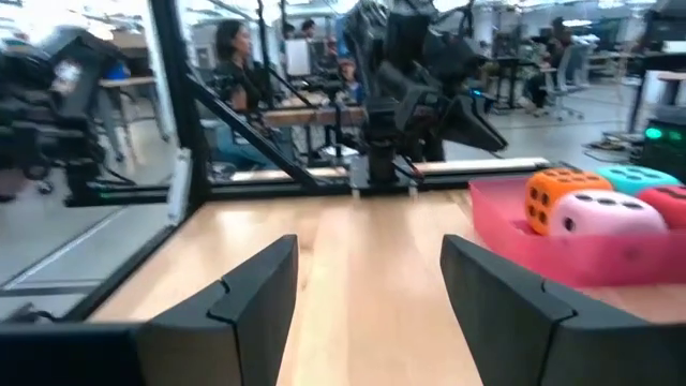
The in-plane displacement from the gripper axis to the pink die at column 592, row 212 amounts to 253 millimeters right and 95 millimeters down.
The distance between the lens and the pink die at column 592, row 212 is 364 millimeters.
